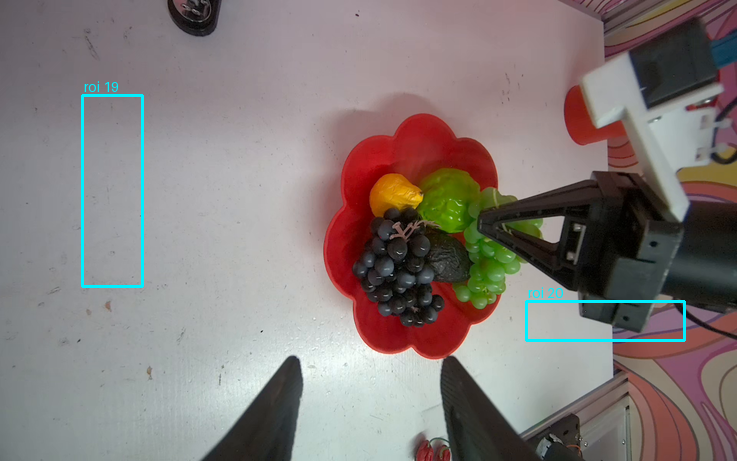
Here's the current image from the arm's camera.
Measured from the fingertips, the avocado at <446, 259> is 21.6 centimeters away.
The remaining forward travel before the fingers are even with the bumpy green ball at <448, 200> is 20.3 centimeters.
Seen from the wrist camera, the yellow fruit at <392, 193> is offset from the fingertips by 2.7 centimeters right.
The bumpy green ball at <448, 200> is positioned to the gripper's right.
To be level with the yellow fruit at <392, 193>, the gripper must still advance 19.2 centimeters.
